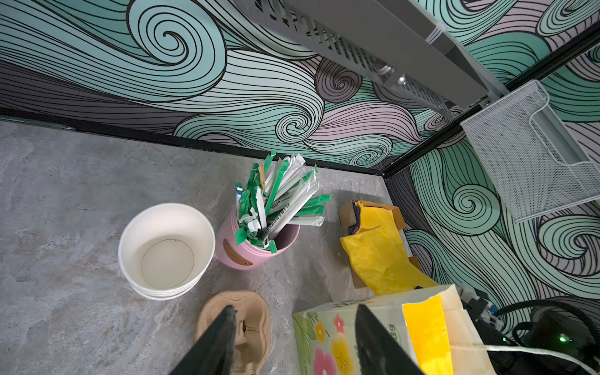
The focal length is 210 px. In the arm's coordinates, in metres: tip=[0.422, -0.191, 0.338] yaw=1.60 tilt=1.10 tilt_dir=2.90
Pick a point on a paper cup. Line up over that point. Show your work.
Paper cup: at (167, 238)
Going straight down, the gripper lands at: (199, 331)
Error right in the image ≈ -0.075 m
Error up in the image ≈ 0.100 m
Image right, in the arm's axes = (cos(yaw), sin(yaw)) = (cos(1.60), sin(1.60)) = (-0.029, 1.000)
Image up, in the arm's axes = (-sin(yaw), cos(yaw)) = (-1.000, -0.029)
Move = error right · image right + error up · image up = -0.075 · (-0.029, 1.000) + 0.100 · (-1.000, -0.029) = (-0.098, -0.078) m
New position = tip + move = (0.422, -0.191) + (-0.098, -0.078) = (0.324, -0.269) m
Length of the move = √((-0.098)² + (-0.078)²) = 0.125 m
Already lined up (within 0.02 m)? 0.125 ≥ 0.02, so no
